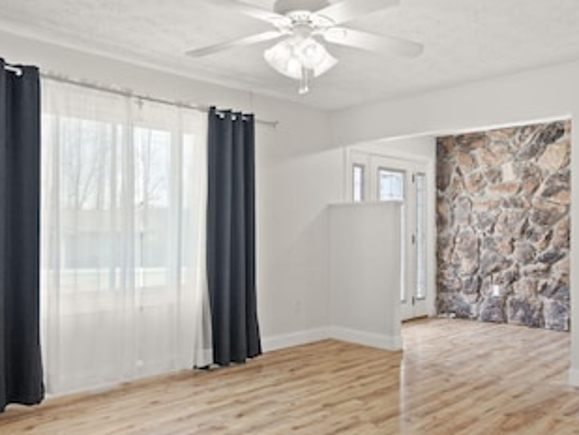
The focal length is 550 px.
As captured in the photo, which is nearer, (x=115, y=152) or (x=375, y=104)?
(x=115, y=152)

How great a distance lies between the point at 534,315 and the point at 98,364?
5164 mm

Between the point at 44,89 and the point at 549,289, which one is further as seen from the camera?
the point at 549,289

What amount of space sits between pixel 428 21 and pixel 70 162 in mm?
2596

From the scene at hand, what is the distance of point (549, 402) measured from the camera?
3699 mm

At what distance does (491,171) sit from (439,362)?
3326 millimetres

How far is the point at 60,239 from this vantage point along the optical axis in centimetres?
386

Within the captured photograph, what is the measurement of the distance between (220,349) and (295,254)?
138cm

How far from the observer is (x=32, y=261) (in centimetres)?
368

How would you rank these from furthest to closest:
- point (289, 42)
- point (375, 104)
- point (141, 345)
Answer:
point (375, 104) > point (141, 345) > point (289, 42)

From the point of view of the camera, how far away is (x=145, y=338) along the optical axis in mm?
4317

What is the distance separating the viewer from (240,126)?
16.4ft

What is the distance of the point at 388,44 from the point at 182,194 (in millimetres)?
2313

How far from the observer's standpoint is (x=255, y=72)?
4.78m

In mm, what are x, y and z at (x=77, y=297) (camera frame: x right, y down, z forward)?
(-1510, 577, 3941)

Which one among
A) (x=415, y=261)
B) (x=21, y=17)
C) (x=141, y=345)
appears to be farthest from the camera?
(x=415, y=261)

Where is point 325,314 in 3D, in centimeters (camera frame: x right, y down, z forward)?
(39, 106, 593)

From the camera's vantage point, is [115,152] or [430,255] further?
[430,255]

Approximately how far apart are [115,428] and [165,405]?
0.46 metres

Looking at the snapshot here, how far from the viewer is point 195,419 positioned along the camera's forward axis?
3406mm

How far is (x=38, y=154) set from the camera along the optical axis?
3.73 m

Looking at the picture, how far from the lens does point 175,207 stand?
14.8ft

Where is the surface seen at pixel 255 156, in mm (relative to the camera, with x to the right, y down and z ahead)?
(-317, -571, 5303)
